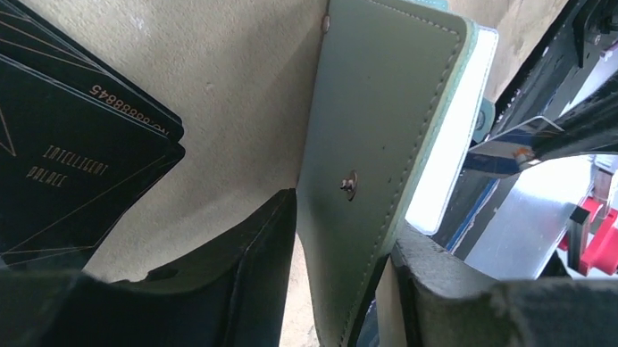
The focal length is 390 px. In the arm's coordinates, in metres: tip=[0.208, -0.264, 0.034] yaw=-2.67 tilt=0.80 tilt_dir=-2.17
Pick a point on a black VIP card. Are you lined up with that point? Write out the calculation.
Black VIP card: at (67, 160)
Going straight down, the gripper lands at: (307, 181)
Offset right in the picture ≈ -0.073 m
Offset up in the picture ≈ 0.040 m
Picture right, in the arm's axes = (cos(yaw), sin(yaw)) = (cos(-2.67), sin(-2.67)) = (-0.891, -0.454)
Picture up, in the arm's axes = (-sin(yaw), cos(yaw)) = (0.454, -0.891)
Move = offset right × picture right + offset up × picture up = -0.073 × (-0.891, -0.454) + 0.040 × (0.454, -0.891) = (0.083, -0.002) m
New position = tip + move = (0.208, -0.264) + (0.083, -0.002) = (0.291, -0.266) m
Length of the move = √(0.083² + (-0.002)²) = 0.083 m
Lined up (within 0.02 m)? 0.083 ≥ 0.02, so no
